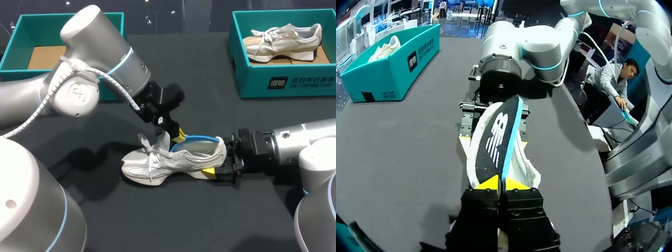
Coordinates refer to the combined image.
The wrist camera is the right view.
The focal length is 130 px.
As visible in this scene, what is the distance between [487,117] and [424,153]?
0.528ft

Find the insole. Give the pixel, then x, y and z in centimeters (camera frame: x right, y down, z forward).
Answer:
(497, 145), at (-0.7, 2.0, 13.4)

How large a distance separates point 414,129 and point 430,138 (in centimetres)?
5.2

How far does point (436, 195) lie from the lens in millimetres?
179

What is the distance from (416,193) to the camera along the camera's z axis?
16.8 centimetres

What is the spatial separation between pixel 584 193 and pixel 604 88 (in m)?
1.24

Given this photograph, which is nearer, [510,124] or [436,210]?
[510,124]

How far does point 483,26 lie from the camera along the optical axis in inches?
128.82

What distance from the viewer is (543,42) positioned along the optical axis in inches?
9.43

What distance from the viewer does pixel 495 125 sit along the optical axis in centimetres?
15.1

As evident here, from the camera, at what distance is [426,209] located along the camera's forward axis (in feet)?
0.51

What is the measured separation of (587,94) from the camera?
1378mm

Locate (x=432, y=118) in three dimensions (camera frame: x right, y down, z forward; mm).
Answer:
(-173, -20, 270)

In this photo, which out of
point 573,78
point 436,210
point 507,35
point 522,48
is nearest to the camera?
point 436,210

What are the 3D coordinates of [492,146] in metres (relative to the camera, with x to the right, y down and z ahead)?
(-0.013, 0.023, 0.140)

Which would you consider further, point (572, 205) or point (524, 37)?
point (524, 37)

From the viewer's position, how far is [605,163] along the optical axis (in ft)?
1.83

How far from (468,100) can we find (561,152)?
280 mm
